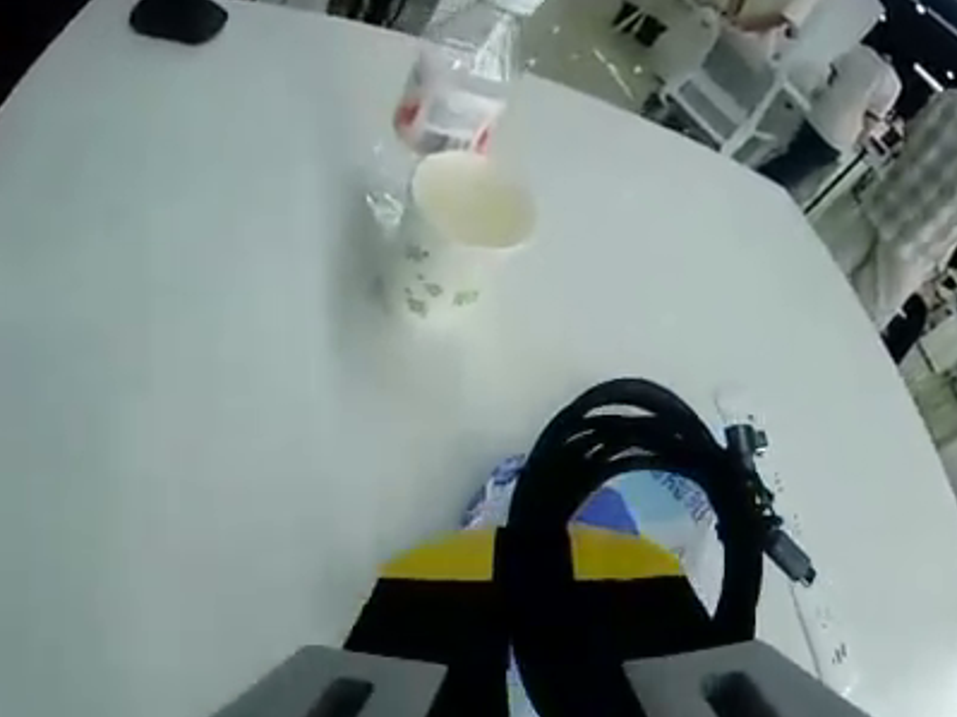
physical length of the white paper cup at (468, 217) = 9.1 cm
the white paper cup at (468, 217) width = 5.4 cm
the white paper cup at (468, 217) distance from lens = 23.8 cm
